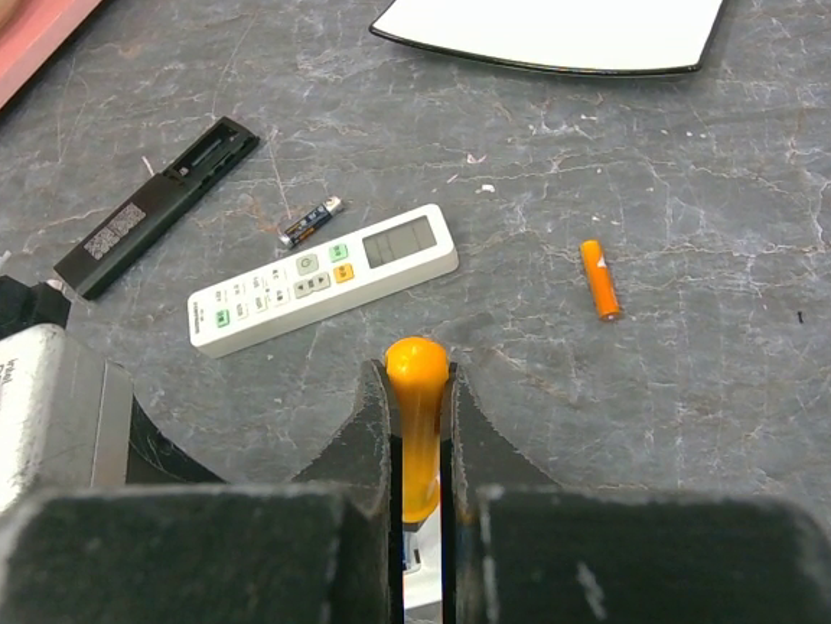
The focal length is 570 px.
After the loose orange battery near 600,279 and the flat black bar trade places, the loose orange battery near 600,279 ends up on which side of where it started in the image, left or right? left
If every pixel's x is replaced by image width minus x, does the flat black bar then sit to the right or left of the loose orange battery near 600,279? right
